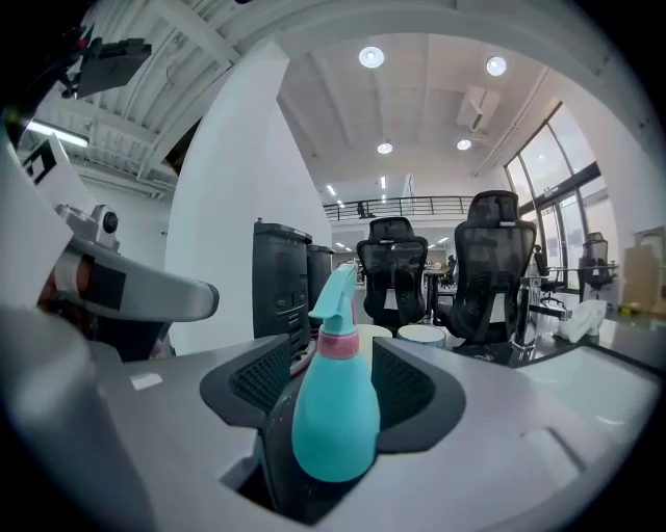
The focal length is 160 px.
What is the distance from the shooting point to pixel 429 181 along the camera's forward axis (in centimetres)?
524.1

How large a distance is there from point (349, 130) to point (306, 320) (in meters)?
6.002

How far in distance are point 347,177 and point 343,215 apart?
182.1 centimetres

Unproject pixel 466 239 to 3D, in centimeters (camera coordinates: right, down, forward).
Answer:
(66.7, -11.8, 64.2)

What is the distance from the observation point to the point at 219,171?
0.427 metres

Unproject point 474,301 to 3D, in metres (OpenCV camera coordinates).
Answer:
(0.786, 0.216, 0.691)

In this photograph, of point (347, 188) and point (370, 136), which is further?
point (347, 188)

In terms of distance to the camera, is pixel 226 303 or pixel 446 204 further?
pixel 446 204

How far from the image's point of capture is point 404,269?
1.073 metres

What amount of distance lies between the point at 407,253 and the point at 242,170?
1035 millimetres

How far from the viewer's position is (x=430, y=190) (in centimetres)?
519.2

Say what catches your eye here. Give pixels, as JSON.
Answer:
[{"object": "spray bottle", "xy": [336, 417]}]

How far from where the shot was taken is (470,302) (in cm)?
70.1

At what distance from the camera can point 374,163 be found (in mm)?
5592

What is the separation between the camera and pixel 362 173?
6.089 metres

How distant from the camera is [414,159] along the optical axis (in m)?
5.033

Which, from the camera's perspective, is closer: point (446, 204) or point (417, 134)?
point (417, 134)

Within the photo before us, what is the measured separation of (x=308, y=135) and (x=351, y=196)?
3.245 metres
